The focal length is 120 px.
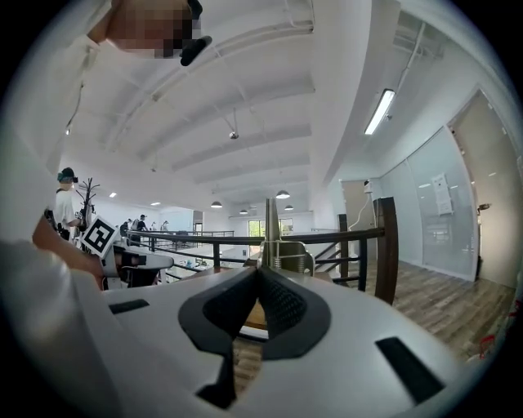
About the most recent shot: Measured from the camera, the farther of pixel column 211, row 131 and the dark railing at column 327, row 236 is pixel column 211, row 131.
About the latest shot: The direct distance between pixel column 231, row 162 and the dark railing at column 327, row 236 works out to 445 cm.
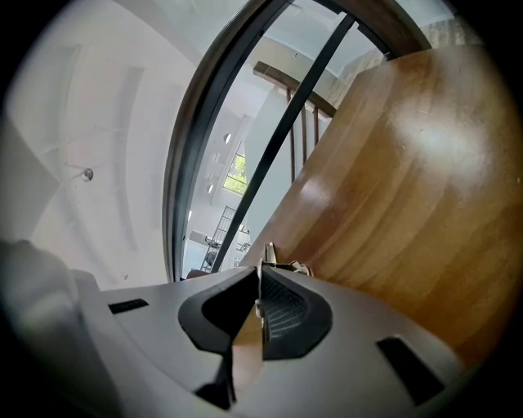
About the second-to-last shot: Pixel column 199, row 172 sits 504 cm from the camera.
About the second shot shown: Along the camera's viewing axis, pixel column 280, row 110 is 139 cm out.
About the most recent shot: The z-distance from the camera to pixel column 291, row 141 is 156 cm.
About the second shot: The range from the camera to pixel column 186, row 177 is 30 cm.
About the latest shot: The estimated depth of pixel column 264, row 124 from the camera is 149 cm.
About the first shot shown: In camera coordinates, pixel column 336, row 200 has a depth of 320 cm.
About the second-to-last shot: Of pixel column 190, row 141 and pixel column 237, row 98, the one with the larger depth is pixel column 190, row 141.
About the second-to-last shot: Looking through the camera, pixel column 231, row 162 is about 456 cm away.
